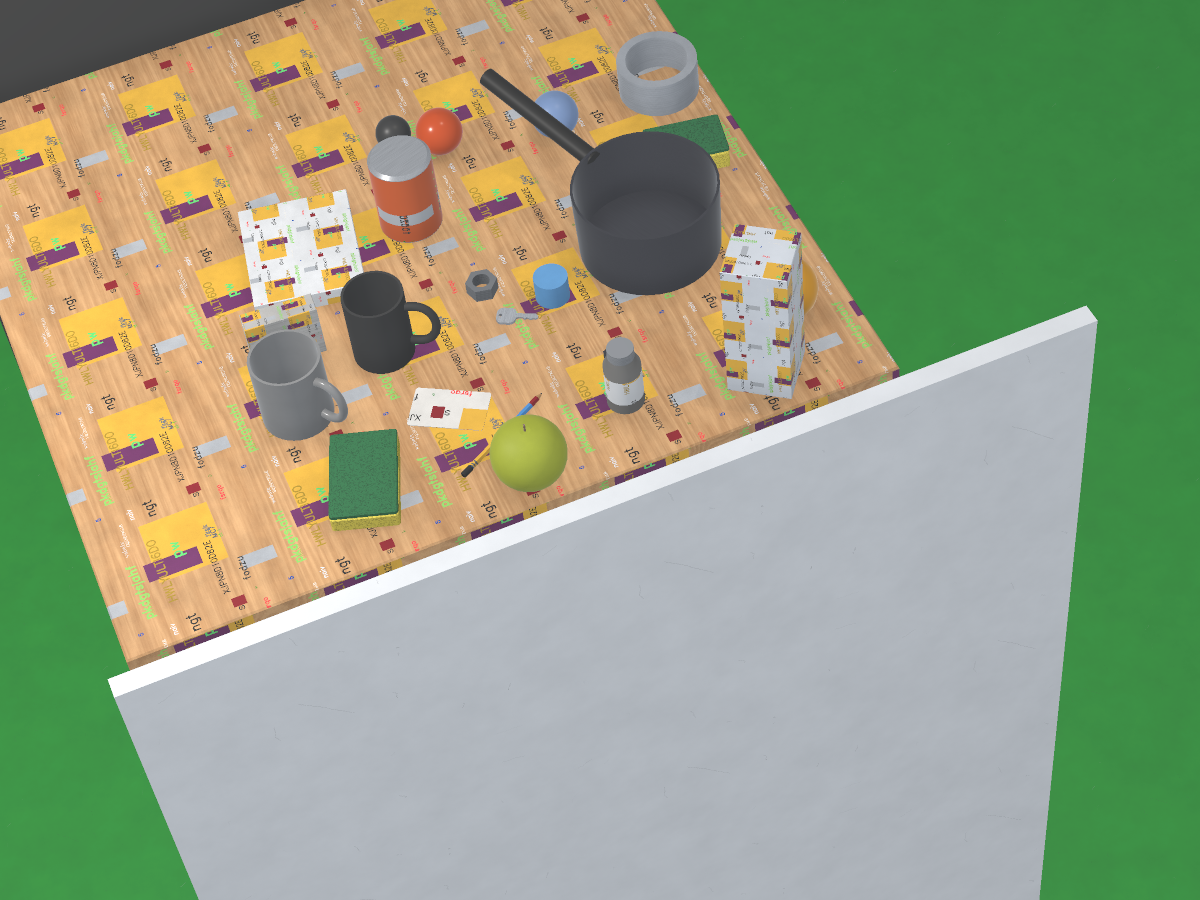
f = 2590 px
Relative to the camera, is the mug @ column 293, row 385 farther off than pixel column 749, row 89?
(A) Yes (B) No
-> (B)
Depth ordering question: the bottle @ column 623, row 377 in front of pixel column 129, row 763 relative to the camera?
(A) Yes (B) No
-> (A)
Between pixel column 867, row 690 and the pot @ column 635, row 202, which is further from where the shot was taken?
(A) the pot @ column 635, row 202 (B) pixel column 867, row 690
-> (A)
